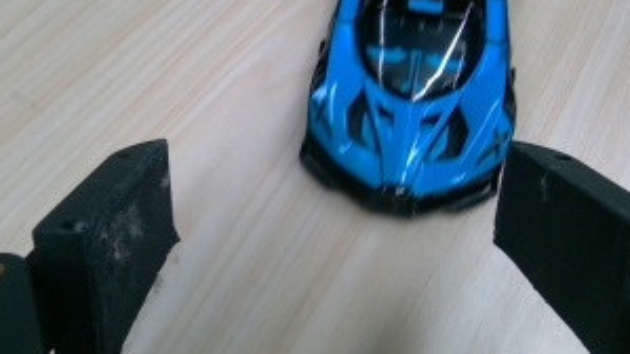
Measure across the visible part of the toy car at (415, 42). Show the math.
Real span ≈ 6.2 cm
Endpoints: (330, 31), (509, 56)
Span in pixels = sqrt((509 - 330)^2 + (56 - 31)^2) = 181 px
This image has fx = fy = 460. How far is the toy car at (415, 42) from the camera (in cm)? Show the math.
Depth = focal length * real span / span in pixels = 460 * 6.2 / 181 = 15.8 cm
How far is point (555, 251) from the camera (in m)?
0.080
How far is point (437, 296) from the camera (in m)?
0.140
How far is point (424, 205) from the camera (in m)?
0.145
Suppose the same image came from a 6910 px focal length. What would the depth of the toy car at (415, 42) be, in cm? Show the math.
Depth = focal length * real span / span in pixels = 6910 * 6.2 / 181 = 236.7 cm
